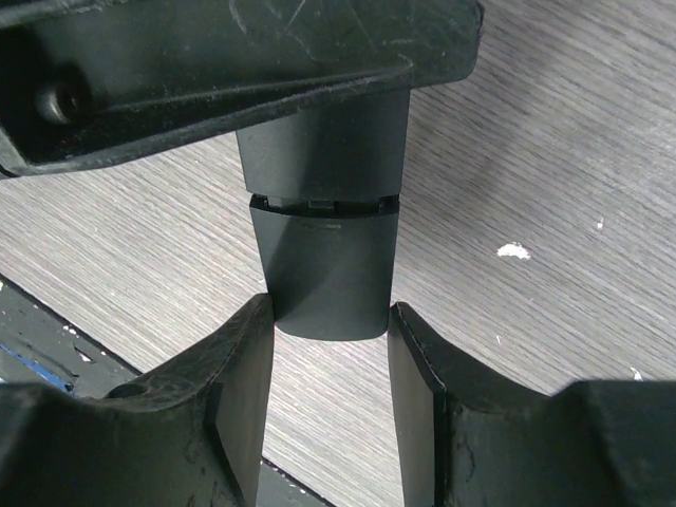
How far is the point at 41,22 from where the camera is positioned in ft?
0.23

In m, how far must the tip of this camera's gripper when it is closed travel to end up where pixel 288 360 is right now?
0.08

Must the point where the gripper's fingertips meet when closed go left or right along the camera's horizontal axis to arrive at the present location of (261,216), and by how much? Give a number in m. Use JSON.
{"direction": "left", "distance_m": 0.019}

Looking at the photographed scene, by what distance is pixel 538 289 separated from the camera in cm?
15.7

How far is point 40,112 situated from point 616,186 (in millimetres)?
144

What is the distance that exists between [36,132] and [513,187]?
0.415 feet

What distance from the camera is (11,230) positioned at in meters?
0.26

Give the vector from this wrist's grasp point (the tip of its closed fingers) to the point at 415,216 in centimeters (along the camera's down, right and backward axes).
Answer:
(-3.1, 2.9, -1.2)

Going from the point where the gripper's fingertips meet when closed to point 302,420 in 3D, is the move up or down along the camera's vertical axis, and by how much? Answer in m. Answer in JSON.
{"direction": "down", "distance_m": 0.070}

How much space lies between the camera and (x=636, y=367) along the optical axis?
15.7 cm

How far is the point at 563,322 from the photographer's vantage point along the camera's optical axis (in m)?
0.16

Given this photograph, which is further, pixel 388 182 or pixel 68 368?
pixel 68 368

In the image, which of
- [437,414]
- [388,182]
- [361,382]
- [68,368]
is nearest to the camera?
[437,414]

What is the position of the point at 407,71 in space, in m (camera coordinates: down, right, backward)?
(-0.032, 0.012, -0.079)

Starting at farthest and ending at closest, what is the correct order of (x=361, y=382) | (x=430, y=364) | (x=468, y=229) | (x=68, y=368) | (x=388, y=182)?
(x=68, y=368) > (x=361, y=382) > (x=468, y=229) > (x=388, y=182) > (x=430, y=364)

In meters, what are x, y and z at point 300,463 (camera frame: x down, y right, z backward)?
(0.117, -0.021, -0.255)

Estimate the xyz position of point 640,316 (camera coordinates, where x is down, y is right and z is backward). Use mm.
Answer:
(21, 100, -148)

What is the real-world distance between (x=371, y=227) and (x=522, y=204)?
55 millimetres

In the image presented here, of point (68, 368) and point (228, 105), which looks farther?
point (68, 368)

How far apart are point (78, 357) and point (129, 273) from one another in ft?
0.32

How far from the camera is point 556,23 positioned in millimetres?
121

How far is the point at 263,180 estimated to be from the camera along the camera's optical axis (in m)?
0.12

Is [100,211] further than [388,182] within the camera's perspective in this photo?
Yes

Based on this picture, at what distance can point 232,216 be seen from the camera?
192mm

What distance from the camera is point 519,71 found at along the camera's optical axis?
12.9cm

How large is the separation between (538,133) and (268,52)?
0.303 ft

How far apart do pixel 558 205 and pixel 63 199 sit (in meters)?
0.22
